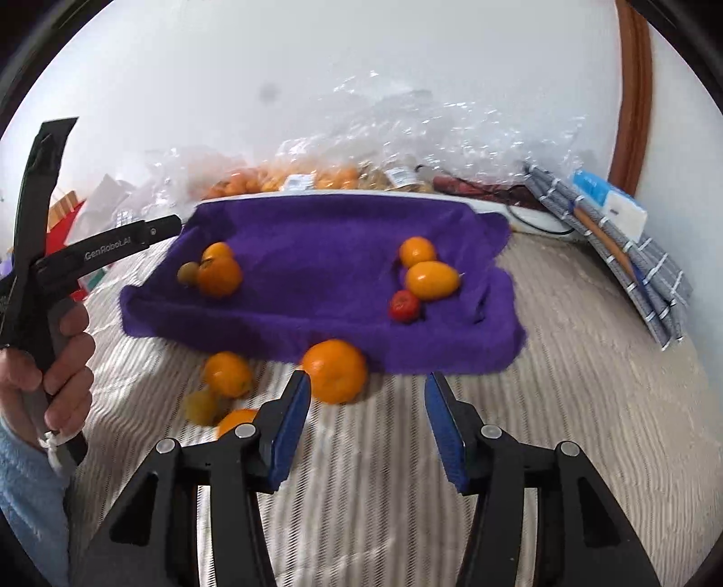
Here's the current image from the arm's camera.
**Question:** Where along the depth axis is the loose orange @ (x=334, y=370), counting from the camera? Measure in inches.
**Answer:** 6.2 in

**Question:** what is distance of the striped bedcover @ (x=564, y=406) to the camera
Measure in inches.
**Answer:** 6.2 in

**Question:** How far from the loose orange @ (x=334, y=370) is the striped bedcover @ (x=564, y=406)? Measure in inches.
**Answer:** 6.6 in

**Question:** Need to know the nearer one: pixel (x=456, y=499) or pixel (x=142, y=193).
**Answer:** Pixel (x=456, y=499)

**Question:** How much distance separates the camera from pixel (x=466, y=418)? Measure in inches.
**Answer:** 3.2 in

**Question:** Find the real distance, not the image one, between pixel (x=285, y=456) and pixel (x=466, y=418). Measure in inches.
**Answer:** 2.3 in

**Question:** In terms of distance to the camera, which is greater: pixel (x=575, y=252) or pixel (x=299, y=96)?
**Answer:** Pixel (x=299, y=96)

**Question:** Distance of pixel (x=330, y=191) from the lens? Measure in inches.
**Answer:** 13.3 in

